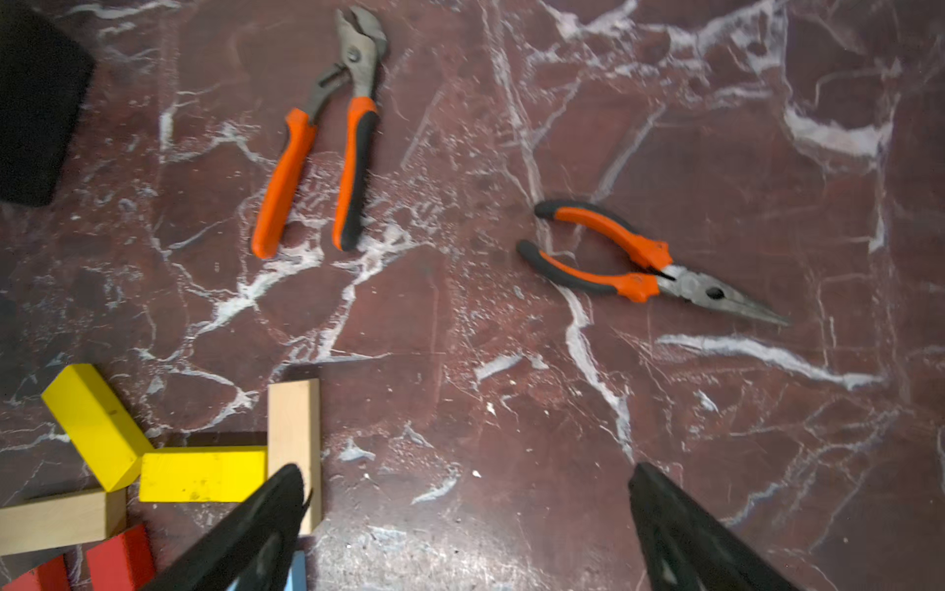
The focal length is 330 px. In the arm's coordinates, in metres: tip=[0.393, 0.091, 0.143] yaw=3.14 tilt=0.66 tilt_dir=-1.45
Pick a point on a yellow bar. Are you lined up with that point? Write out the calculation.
Yellow bar: at (103, 432)
Going straight down, the gripper lands at: (485, 410)
Gap right in the picture ≈ -0.273 m
Gap up in the picture ≈ -0.019 m
Picture right, in the arm's axes = (cos(yaw), sin(yaw)) = (cos(3.14), sin(3.14)) = (-1.000, 0.002)
Picture up, in the arm's axes = (-sin(yaw), cos(yaw)) = (-0.002, -1.000)
Move = gap right * picture right + gap up * picture up = -0.273 * (-1.000, 0.002) + (-0.019) * (-0.002, -1.000) = (0.273, 0.018) m
Target = tip + move = (0.393, 0.091) + (0.273, 0.018) = (0.666, 0.109) m
Length of the move = sqrt(0.273^2 + 0.018^2) = 0.274 m
Lined up (within 0.02 m)? 0.274 >= 0.02, so no
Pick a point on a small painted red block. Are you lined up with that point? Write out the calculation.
Small painted red block: at (119, 559)
Going straight down, the gripper lands at: (485, 410)
Gap right in the picture ≈ -0.246 m
Gap up in the picture ≈ -0.095 m
Picture right, in the arm's axes = (cos(yaw), sin(yaw)) = (cos(3.14), sin(3.14)) = (-1.000, 0.002)
Picture up, in the arm's axes = (-sin(yaw), cos(yaw)) = (-0.002, -1.000)
Move = gap right * picture right + gap up * picture up = -0.246 * (-1.000, 0.002) + (-0.095) * (-0.002, -1.000) = (0.246, 0.095) m
Target = tip + move = (0.393, 0.091) + (0.246, 0.095) = (0.639, 0.186) m
Length of the move = sqrt(0.246^2 + 0.095^2) = 0.264 m
Lined up (within 0.02 m)? 0.264 >= 0.02, so no
